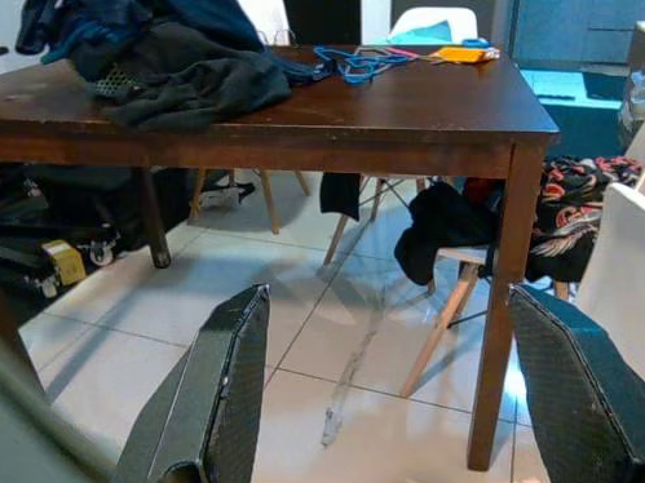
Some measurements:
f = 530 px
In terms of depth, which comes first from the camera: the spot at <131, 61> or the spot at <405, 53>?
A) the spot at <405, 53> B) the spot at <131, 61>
B
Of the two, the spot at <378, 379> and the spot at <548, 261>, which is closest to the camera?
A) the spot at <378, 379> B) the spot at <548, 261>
B
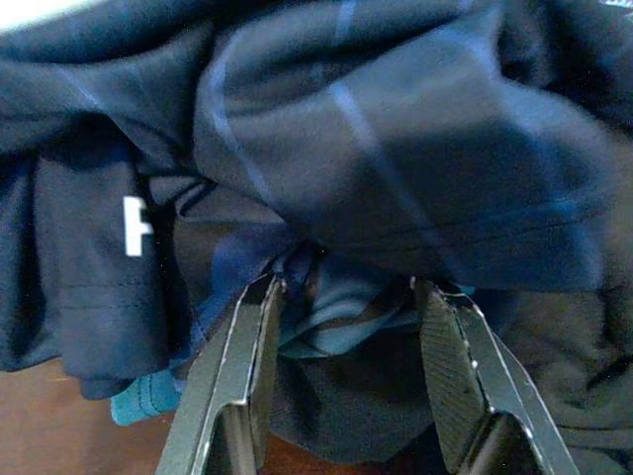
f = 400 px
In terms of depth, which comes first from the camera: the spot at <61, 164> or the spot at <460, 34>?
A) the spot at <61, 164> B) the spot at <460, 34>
B
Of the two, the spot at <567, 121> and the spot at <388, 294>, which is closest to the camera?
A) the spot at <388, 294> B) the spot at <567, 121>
B
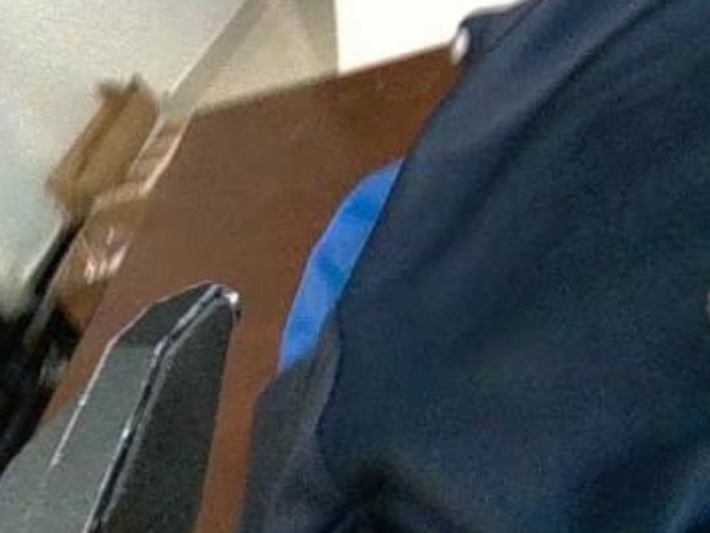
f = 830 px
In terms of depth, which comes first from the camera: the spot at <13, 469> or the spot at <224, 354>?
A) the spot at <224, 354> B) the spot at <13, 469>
B
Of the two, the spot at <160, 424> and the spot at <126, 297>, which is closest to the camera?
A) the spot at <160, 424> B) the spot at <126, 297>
A
